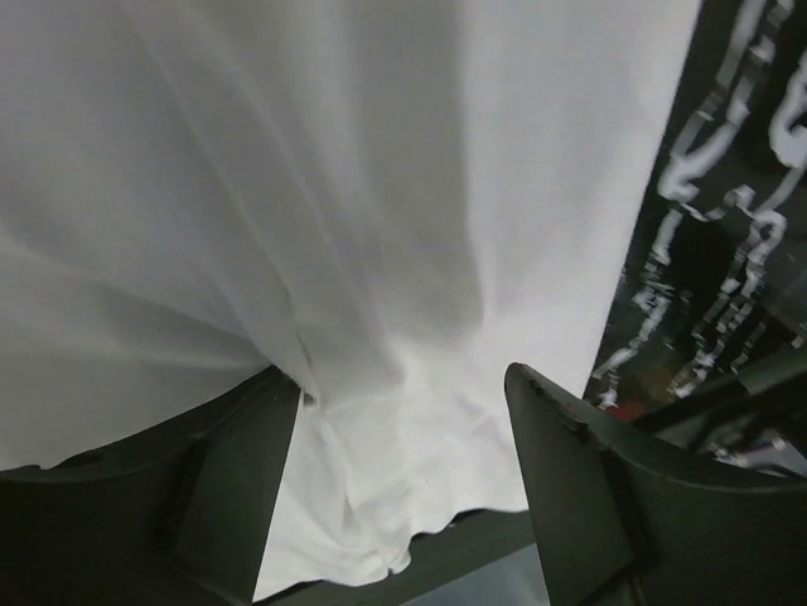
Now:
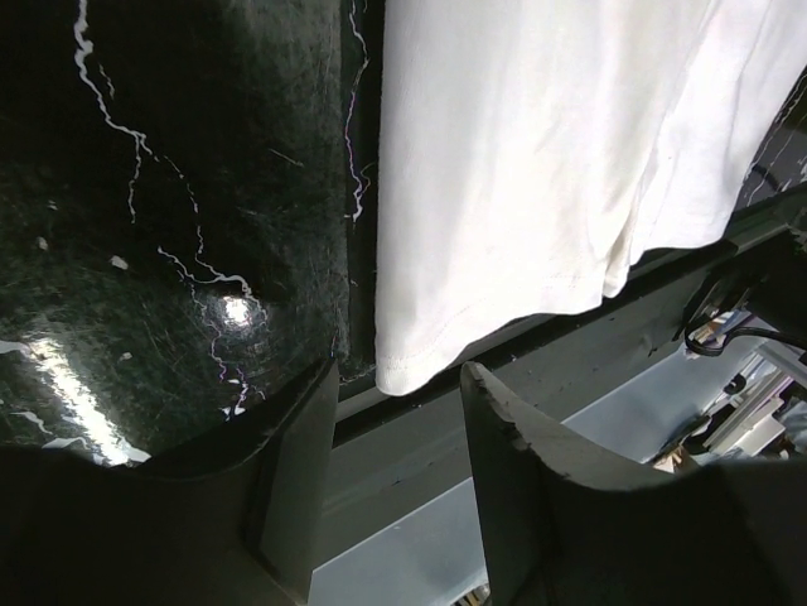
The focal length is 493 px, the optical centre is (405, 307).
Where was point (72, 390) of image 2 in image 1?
out of view
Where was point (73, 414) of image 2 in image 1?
out of view
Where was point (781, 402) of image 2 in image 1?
out of view
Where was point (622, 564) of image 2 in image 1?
on the gripper
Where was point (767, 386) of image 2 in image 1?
out of view
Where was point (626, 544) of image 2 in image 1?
on the gripper
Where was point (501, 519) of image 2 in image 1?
on the gripper
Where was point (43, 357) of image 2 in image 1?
out of view
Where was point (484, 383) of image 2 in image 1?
on the gripper
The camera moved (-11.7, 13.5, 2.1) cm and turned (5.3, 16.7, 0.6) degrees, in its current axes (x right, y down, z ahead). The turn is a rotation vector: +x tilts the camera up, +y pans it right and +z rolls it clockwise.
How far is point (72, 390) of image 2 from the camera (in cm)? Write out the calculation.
In image 1: out of view, so can't triangulate
Depth ≈ 12.8 cm
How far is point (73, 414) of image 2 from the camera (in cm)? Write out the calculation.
In image 1: out of view, so can't triangulate
Depth ≈ 13.3 cm
